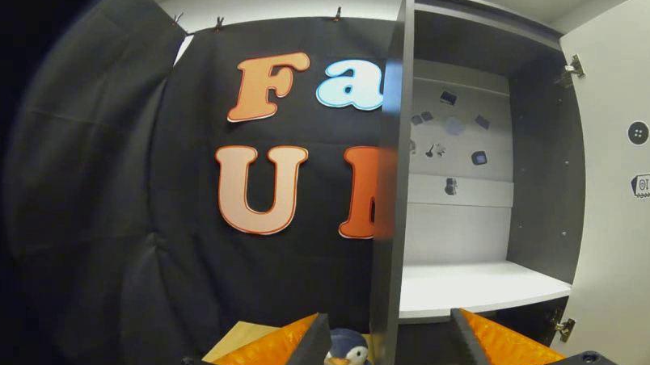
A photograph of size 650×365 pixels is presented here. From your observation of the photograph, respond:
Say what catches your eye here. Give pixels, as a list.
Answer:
- grey cabinet (388, 228)

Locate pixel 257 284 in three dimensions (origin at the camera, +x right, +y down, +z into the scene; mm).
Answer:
(-236, 367, 768)

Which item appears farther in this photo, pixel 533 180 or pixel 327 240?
pixel 327 240

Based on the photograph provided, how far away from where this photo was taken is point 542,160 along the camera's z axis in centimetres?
42.4

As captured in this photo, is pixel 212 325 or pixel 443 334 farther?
pixel 212 325

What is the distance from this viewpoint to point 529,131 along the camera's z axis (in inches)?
18.83

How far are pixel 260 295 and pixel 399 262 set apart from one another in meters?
0.645

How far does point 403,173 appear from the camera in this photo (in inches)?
11.90

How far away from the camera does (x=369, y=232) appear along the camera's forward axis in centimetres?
72.5

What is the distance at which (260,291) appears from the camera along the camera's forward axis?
2.515 feet

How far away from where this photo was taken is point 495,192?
53.5 centimetres

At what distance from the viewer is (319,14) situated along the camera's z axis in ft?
2.903

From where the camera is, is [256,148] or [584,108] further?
[256,148]

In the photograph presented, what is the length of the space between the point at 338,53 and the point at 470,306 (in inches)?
36.89

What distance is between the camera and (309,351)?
0.101 metres

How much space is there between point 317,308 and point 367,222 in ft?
1.187

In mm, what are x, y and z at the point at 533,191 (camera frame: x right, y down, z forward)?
(468, 17, 446)

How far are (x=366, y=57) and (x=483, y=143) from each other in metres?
0.545
